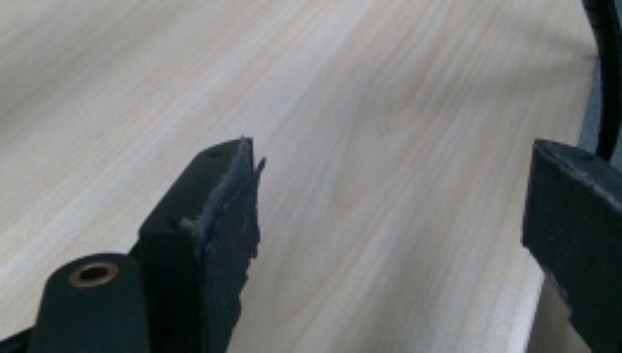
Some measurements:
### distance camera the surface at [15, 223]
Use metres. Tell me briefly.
From where the picture was taken, the surface at [15, 223] is about 0.167 metres away.

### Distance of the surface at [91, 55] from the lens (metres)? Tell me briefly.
Looking through the camera, the surface at [91, 55] is about 0.211 metres away.

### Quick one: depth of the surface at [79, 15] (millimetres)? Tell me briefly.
Relative to the camera, the surface at [79, 15] sits at a depth of 225 millimetres.

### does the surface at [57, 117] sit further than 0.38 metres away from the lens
no

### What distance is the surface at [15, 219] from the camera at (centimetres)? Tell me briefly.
The z-distance from the camera to the surface at [15, 219] is 16.8 centimetres.

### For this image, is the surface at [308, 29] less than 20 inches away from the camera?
yes

